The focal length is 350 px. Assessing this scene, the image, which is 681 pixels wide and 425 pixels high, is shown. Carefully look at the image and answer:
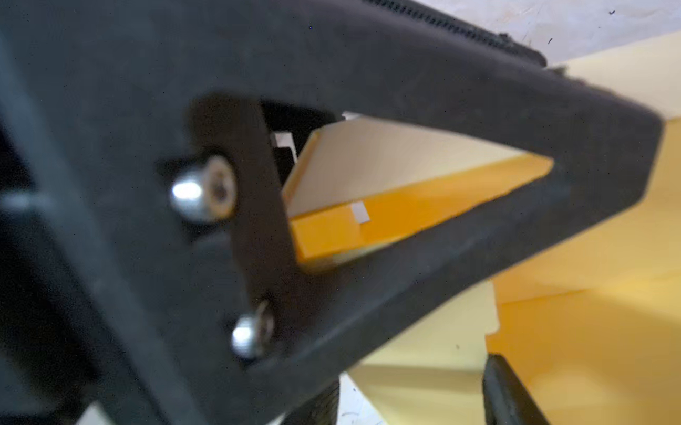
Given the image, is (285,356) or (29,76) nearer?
(29,76)

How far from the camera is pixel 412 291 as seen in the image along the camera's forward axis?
2.20 inches

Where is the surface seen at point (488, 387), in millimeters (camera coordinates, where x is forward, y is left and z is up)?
(85, -37, -40)

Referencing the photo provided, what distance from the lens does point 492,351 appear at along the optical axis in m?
0.147

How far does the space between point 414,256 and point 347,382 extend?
0.570ft

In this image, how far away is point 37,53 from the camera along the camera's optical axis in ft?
0.107

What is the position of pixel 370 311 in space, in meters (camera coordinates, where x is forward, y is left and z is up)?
(0.056, -0.005, -0.014)

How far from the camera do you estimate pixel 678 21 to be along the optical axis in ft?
0.633

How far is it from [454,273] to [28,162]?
52mm

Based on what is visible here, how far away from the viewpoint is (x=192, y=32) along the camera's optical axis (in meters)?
0.033

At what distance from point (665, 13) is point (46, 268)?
0.333 metres

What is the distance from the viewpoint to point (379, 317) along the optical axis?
0.057 metres

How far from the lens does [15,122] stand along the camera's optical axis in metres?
0.035

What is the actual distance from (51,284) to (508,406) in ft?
0.255

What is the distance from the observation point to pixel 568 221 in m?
0.052

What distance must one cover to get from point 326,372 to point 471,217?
0.108 ft

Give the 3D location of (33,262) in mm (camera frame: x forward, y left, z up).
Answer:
(45, 31, -5)

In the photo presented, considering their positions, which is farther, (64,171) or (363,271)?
(363,271)

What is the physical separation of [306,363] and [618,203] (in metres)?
0.055

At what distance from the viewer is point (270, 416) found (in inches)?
2.39

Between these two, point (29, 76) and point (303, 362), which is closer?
point (29, 76)
